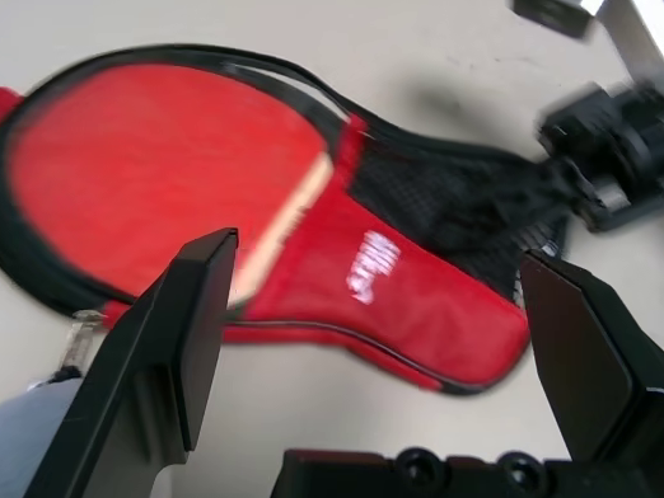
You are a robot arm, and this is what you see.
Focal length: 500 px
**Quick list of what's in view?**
A red-faced paddle in a red and black case, black gripper parts, another black mechanical-looking object at the right, and part of a pale bluish-grey item at the lower left.

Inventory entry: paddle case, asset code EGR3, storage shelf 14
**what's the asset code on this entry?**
The asset code is EGR3.

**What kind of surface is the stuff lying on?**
It's all on a plain, off-white flat surface.

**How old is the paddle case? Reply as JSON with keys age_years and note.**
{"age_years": null, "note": "can't tell the age from a photo"}

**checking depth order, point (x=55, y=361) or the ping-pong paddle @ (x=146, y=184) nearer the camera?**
Point (x=55, y=361)

